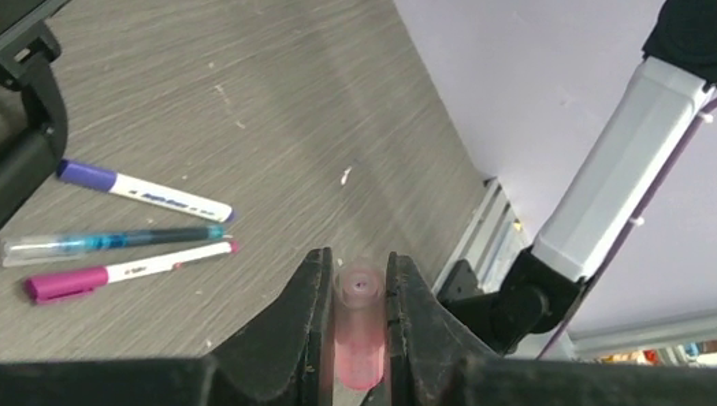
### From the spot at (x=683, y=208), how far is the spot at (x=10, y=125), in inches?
29.6 in

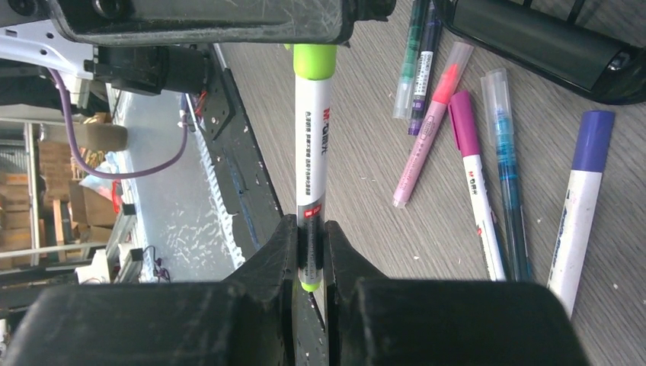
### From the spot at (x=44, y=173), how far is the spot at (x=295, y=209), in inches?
160.9 in

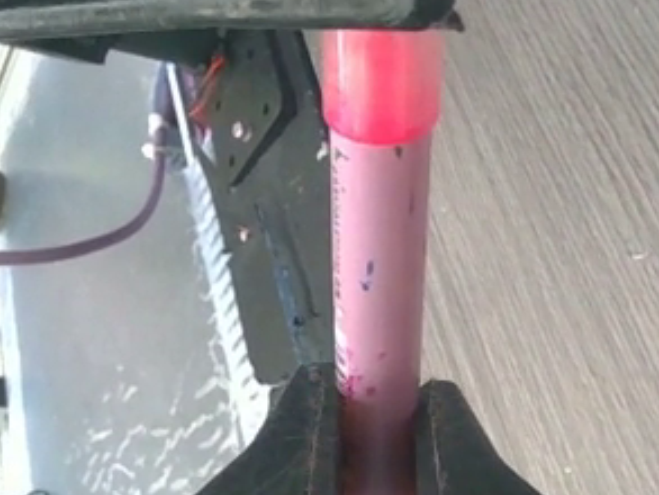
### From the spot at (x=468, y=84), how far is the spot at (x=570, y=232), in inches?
3.3 in

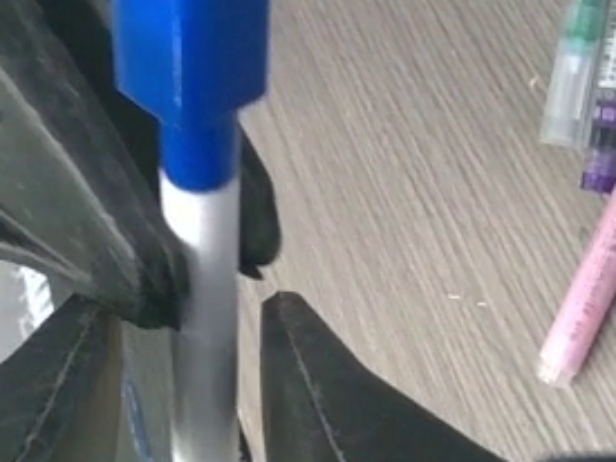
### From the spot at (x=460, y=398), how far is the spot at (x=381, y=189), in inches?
3.0 in

